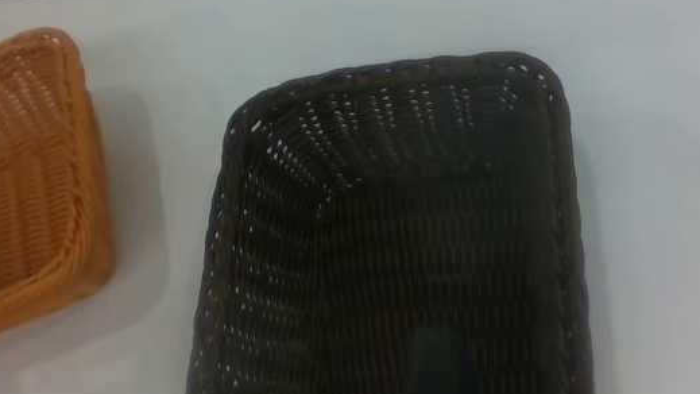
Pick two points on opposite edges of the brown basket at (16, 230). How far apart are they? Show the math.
Actual span ≈ 21.5 cm
Edges: (18, 35), (18, 323)
Span in pixels = 323 - 35 = 288 px
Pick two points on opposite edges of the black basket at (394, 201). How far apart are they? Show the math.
Actual span ≈ 20.1 cm
Edges: (205, 265), (583, 265)
Span in pixels = 583 - 205 = 378 px
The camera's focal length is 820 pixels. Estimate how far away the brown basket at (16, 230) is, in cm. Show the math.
Depth = focal length × actual span / span in pixels = 820 × 21.5 / 288 = 61.2 cm
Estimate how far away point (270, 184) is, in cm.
51.1
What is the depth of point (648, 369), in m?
0.457
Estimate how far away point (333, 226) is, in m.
0.542
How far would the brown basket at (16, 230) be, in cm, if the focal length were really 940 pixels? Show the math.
Depth = focal length × actual span / span in pixels = 940 × 21.5 / 288 = 70.2 cm
